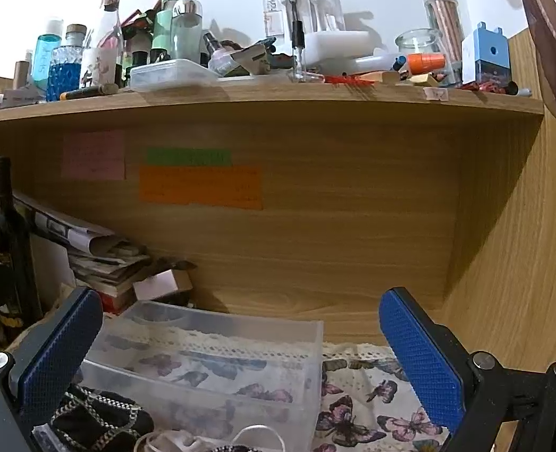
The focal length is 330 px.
Between the spot at 401,85 and the spot at 331,287, the one more in the foreground is the spot at 401,85.
Looking through the camera, the spot at 150,337 is about 0.449 m away.
In this image, the depth of the spot at 39,305 is roughly 0.387 m.
